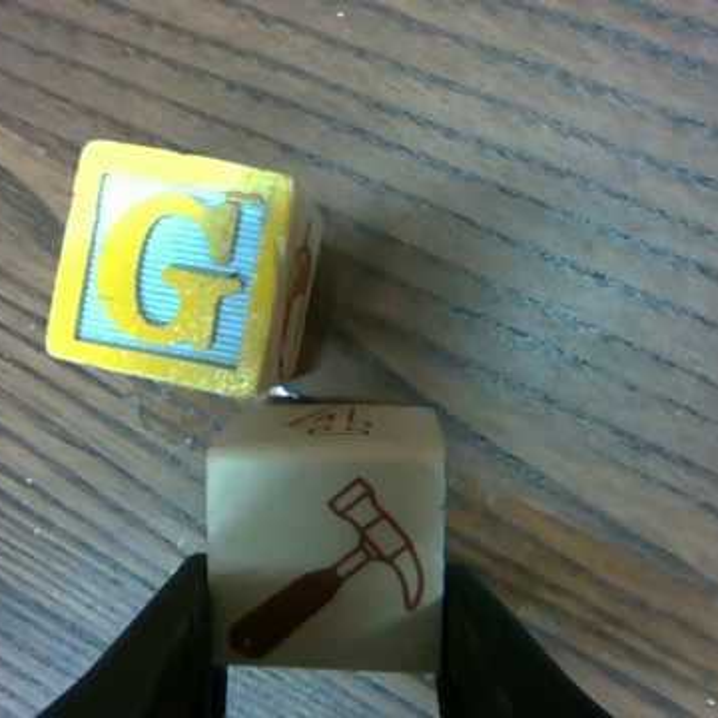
(1) From the wrist camera, does the yellow cube near (190, 228) show up left or right of the gripper?
Solution: left
(2) Estimate the vertical offset, in the gripper's frame, from the end-effector axis to the yellow cube near (190, 228). I need it in centimetres.
Solution: up 5.1
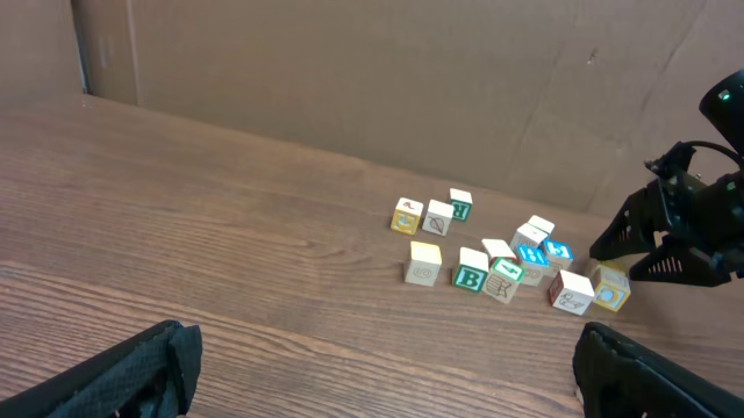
(3) From the wrist camera, does the white cube near (570, 292) show up left or right of the gripper?
Solution: right
